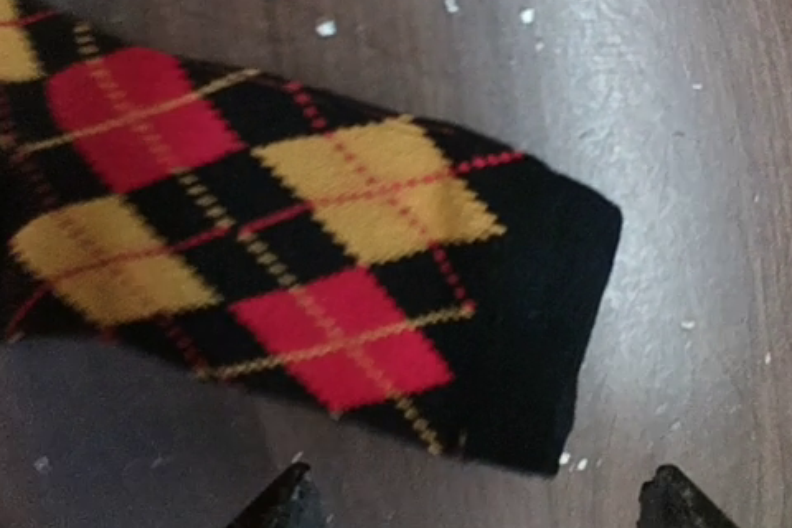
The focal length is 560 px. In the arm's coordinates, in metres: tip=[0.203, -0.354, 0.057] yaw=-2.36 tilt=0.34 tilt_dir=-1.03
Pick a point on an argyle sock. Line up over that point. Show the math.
Argyle sock: at (294, 241)
Where the gripper would land: (467, 402)
Error right in the image ≈ -0.040 m
Error up in the image ≈ 0.043 m
Image right, in the arm's axes = (cos(yaw), sin(yaw)) = (cos(-2.36), sin(-2.36)) = (-0.710, -0.704)
Image up, in the arm's axes = (-sin(yaw), cos(yaw)) = (0.704, -0.710)
Move = error right · image right + error up · image up = -0.040 · (-0.710, -0.704) + 0.043 · (0.704, -0.710) = (0.059, -0.002) m
Target = tip + move = (0.203, -0.354) + (0.059, -0.002) = (0.262, -0.356) m
Distance to move = √(0.059² + (-0.002)²) = 0.059 m
Already lined up (within 0.02 m)? 0.059 ≥ 0.02, so no
